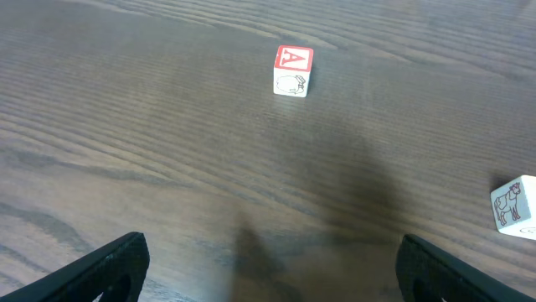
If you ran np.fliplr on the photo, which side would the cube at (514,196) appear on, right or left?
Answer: Left
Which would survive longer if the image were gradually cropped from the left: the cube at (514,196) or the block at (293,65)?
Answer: The cube
